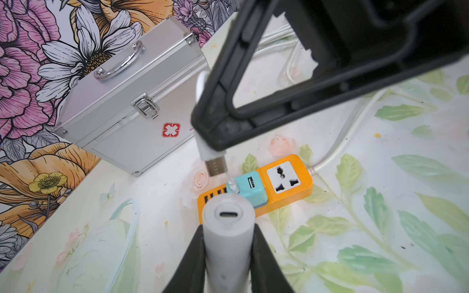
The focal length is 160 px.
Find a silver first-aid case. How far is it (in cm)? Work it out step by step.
Pixel: (124, 117)
Edge pixels: (82, 147), (204, 58)
Size in the image = sqrt((204 - 82)^2 + (147 - 58)^2) = 151 px
Physical size: about 24.6 cm
Distance = focal length * physical size / size in the image = 160 * 24.6 / 151 = 26.1 cm
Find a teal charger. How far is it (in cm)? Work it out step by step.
Pixel: (253, 192)
Edge pixels: (245, 174), (257, 207)
Size in the image = sqrt((257 - 245)^2 + (207 - 174)^2) = 35 px
Physical size: about 4.1 cm
Distance = focal length * physical size / size in the image = 160 * 4.1 / 35 = 18.7 cm
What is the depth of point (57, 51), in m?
0.365
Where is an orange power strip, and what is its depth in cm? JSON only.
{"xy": [282, 198], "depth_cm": 20.9}
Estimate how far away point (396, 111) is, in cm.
24.0
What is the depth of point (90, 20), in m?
0.389
